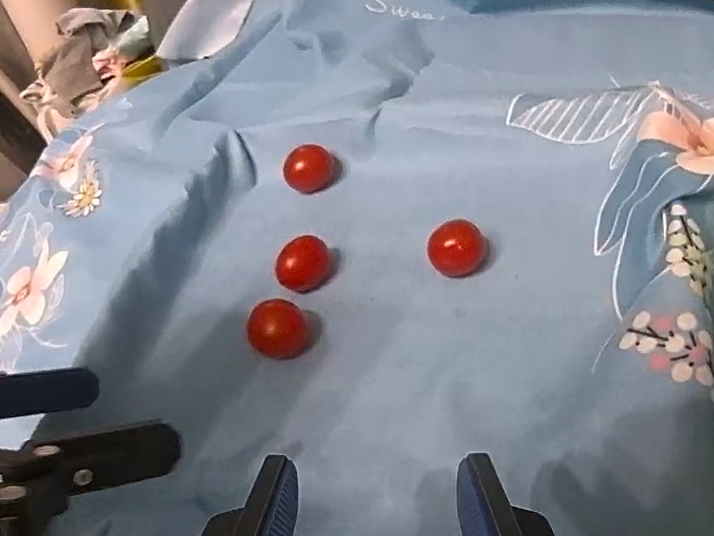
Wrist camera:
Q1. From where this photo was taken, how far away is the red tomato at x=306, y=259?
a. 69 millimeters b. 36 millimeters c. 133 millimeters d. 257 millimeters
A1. d

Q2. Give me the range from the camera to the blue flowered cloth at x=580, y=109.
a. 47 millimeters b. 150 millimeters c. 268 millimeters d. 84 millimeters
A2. c

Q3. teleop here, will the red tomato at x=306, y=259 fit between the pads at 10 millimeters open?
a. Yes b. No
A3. b

